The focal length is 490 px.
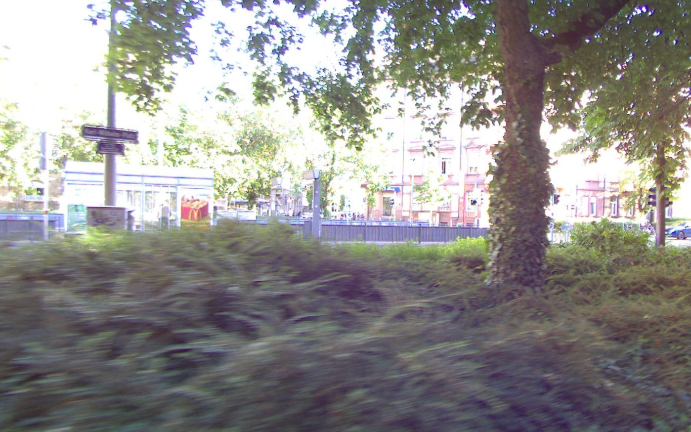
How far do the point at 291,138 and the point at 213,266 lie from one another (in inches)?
1321

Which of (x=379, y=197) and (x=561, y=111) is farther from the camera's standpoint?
(x=379, y=197)

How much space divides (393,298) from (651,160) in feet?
38.3

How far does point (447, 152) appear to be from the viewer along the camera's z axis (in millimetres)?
51701

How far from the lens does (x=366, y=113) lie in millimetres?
10434

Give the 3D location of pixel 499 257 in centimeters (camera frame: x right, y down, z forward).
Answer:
(183, 47, 566)

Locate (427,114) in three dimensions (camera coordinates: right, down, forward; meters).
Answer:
(1.62, -1.93, 9.60)

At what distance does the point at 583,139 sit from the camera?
1520 cm

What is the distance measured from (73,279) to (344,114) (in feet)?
26.2

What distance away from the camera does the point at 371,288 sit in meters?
4.94

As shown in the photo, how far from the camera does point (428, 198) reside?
4754 centimetres

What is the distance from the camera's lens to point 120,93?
25.6ft

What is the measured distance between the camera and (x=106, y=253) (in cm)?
398

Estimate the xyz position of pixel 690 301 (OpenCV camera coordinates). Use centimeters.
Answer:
(364, 87, 495)

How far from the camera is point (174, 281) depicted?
290 cm

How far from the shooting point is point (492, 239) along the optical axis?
589 cm

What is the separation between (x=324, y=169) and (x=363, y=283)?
113ft

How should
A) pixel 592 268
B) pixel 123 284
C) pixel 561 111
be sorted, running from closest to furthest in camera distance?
pixel 123 284 < pixel 592 268 < pixel 561 111

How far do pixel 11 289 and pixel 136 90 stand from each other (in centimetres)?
563

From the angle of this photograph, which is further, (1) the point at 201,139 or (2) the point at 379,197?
(2) the point at 379,197

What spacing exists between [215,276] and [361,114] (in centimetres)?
882

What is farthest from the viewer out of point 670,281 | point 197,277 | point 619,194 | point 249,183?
point 619,194

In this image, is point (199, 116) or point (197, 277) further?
point (199, 116)
